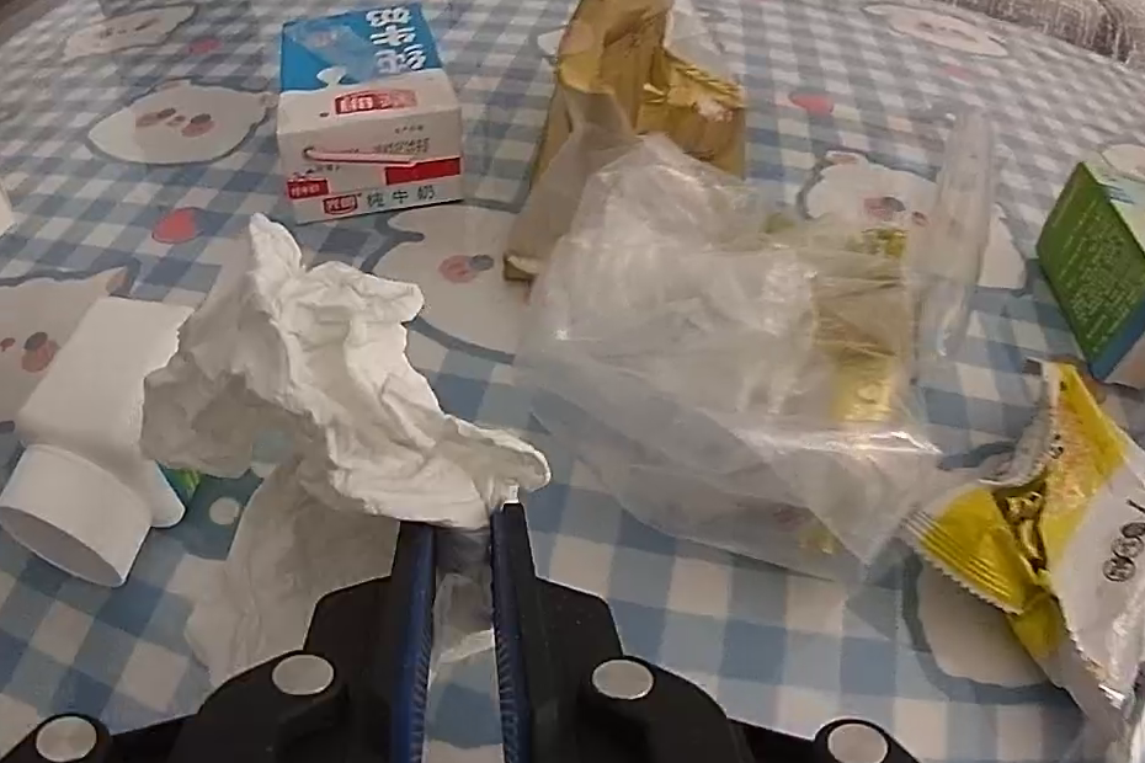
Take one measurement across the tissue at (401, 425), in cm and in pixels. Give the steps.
Actual size ≈ 6.2 cm
Opposite edges: (184, 326), (537, 488)
Apparent size = √((537 − 184)² + (488 − 326)²) = 388 px
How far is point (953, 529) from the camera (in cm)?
14.5
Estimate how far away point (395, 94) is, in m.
0.262
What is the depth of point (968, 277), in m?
0.241
